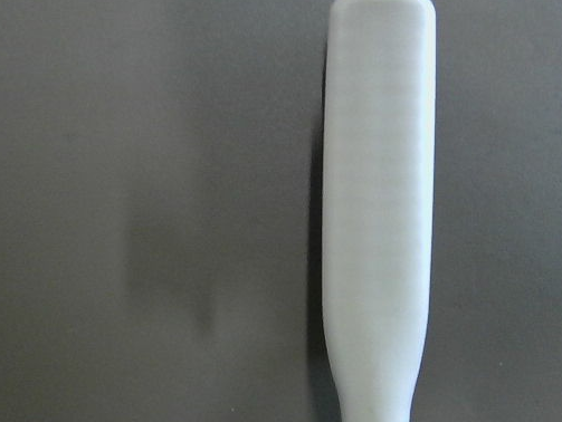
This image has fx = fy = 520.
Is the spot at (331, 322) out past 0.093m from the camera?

yes

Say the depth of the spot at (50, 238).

roughly 0.246m

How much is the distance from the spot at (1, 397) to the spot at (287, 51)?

roughly 0.212m

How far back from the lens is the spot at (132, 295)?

roughly 0.245m

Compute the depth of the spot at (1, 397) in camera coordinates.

roughly 0.247m

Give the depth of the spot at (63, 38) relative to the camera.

roughly 0.245m

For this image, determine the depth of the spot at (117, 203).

roughly 0.245m

